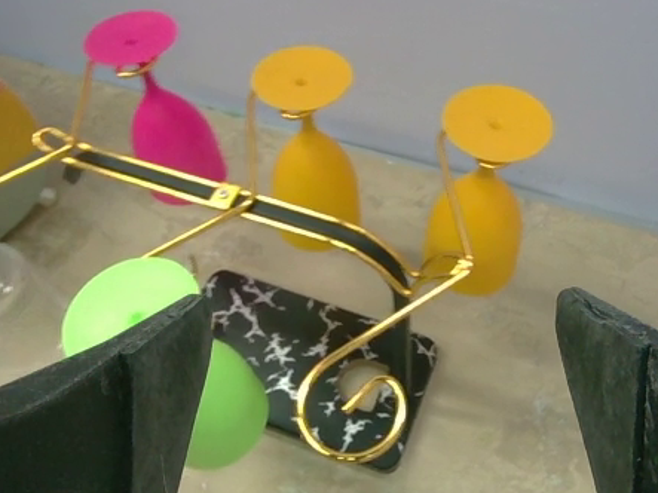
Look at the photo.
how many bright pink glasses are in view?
Just one
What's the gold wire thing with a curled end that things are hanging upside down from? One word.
Rack
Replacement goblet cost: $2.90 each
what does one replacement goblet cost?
A replacement goblet costs $2.90.
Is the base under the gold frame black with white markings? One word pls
Yes
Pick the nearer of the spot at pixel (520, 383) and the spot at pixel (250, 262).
The spot at pixel (520, 383).
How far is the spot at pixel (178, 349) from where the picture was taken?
128 millimeters.
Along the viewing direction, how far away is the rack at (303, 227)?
366 millimeters.
